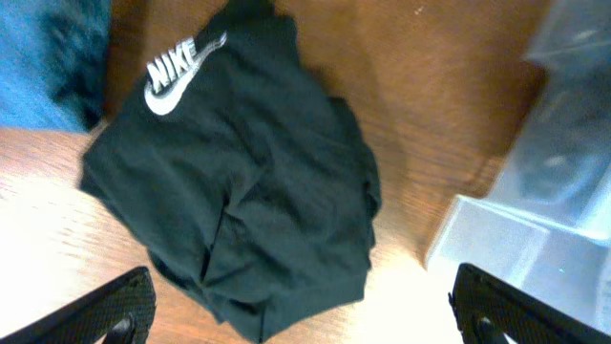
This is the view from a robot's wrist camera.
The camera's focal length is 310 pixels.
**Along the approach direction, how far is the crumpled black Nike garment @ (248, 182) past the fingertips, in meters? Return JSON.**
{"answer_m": 0.082}

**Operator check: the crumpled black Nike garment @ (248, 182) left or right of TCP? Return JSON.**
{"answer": "left"}

